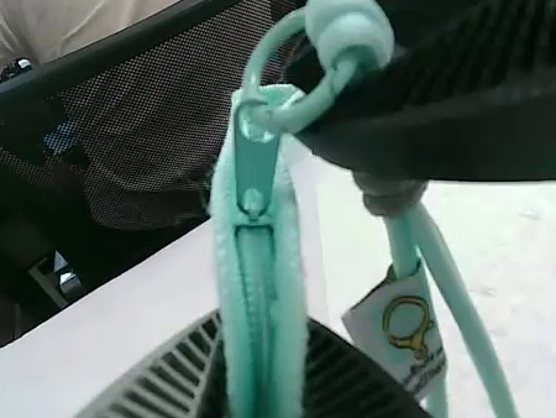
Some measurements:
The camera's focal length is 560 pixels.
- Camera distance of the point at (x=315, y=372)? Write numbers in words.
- One hundred six millimetres.
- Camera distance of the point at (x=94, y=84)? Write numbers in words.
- Seven hundred fifteen millimetres.
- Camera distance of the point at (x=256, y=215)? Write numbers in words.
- One hundred fifteen millimetres.
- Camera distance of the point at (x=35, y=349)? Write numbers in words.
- Five hundred twenty millimetres.
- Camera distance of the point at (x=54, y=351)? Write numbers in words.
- Five hundred three millimetres.
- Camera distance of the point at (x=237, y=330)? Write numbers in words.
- One hundred five millimetres.
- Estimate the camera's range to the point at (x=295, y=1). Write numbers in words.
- Eight hundred seventeen millimetres.
